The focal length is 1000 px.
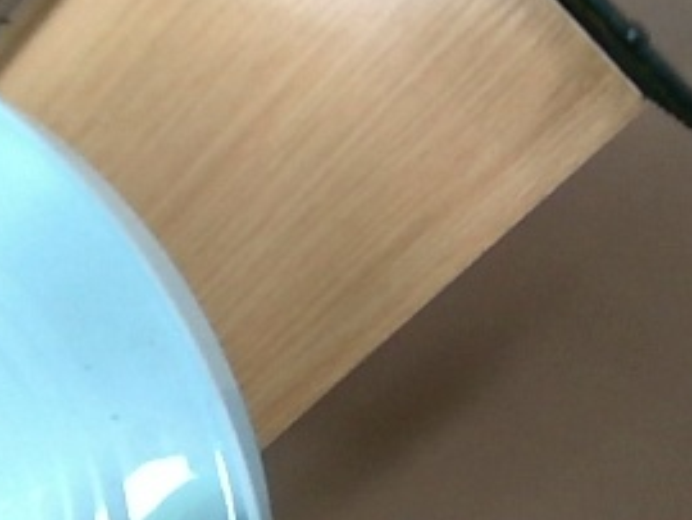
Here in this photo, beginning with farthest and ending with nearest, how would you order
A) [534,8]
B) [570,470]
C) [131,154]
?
[570,470] > [131,154] > [534,8]

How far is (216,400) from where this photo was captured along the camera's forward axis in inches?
6.38

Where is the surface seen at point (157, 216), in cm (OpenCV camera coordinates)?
(-5.5, -1.3, 28.7)

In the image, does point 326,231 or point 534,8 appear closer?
point 534,8

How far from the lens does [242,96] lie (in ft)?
0.901

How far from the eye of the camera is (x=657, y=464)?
0.480 meters

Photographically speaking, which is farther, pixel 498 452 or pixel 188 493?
pixel 498 452

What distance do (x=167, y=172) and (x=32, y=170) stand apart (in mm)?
114

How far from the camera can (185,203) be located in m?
0.285

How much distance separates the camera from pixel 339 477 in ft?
1.657

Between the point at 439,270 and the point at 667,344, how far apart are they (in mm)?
221

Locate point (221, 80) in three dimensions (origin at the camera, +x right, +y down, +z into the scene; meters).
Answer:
(-0.035, -0.050, 0.274)

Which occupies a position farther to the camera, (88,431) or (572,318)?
(572,318)

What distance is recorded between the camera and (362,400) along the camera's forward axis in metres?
0.492

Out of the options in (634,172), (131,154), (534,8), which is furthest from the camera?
(634,172)

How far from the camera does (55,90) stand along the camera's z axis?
281 millimetres

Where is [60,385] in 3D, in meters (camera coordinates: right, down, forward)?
(-0.054, 0.023, 0.186)

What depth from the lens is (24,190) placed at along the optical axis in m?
0.172

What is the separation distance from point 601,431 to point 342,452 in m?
0.127

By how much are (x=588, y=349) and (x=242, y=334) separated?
0.228m

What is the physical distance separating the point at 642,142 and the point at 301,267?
8.56 inches

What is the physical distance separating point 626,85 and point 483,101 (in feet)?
0.124

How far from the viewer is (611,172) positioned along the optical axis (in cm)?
44.6
